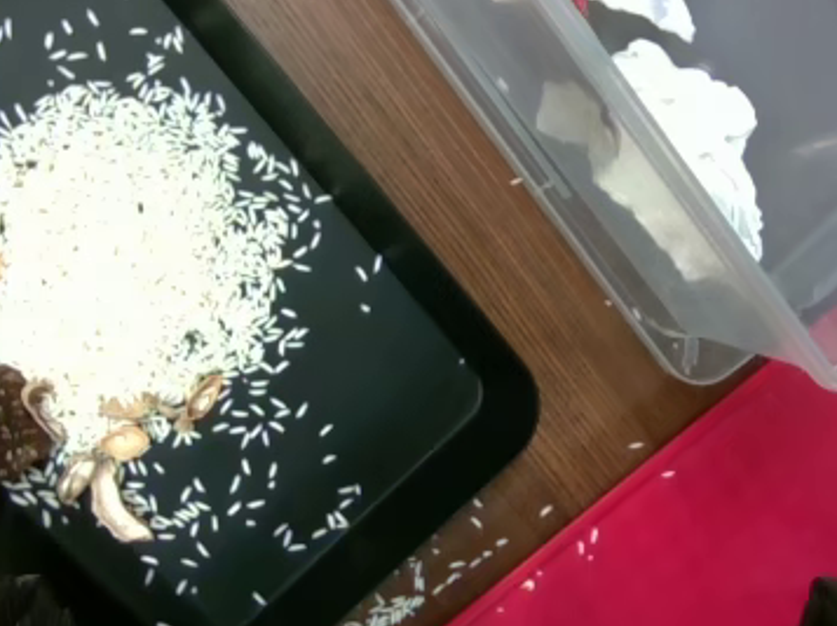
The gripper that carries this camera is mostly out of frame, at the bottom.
Is the gripper pointing at the black tray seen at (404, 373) tightly enough, meaning within 3.4 cm? No
In gripper-forward terms, how far away is the black tray from the tips? Approximately 20.7 cm.
